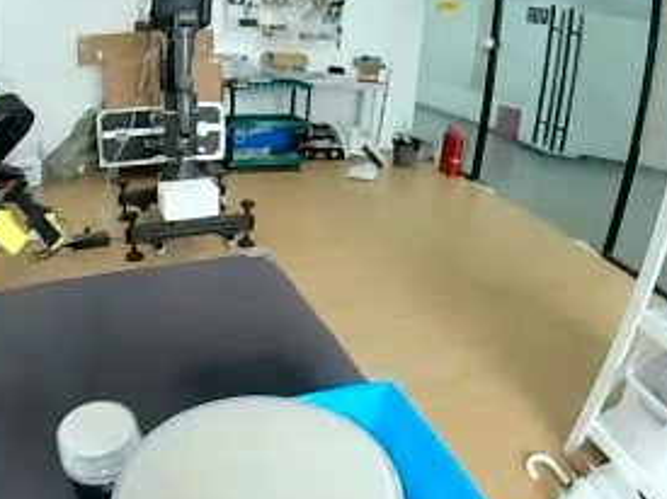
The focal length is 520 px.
**Question:** Looking at this photo, would you say the spot at pixel (309, 88) is nearer to the camera than the spot at pixel (246, 224)? Return a boolean.
**Answer:** false

**Question:** Which is nearer to us in this shot, the spot at pixel (209, 83) or the spot at pixel (154, 284)? Reply in plain English.
**Answer:** Measured from the camera, the closer of the spot at pixel (209, 83) and the spot at pixel (154, 284) is the spot at pixel (154, 284).

**Question:** please estimate depth for the spot at pixel (59, 129)
[cm] Reply in plain English.
**Answer:** The depth at the spot at pixel (59, 129) is 383 centimeters.

